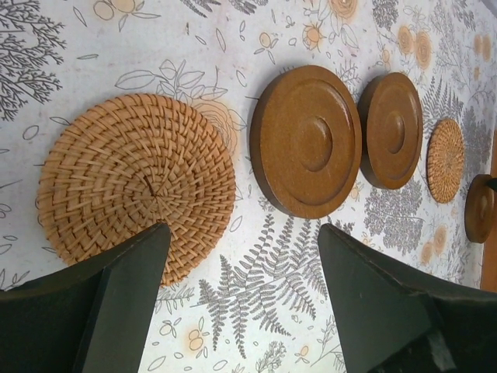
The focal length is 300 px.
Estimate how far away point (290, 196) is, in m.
0.21
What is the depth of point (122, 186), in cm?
14.4
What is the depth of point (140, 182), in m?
0.15
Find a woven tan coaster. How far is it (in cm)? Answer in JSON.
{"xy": [125, 179], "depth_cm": 14.4}
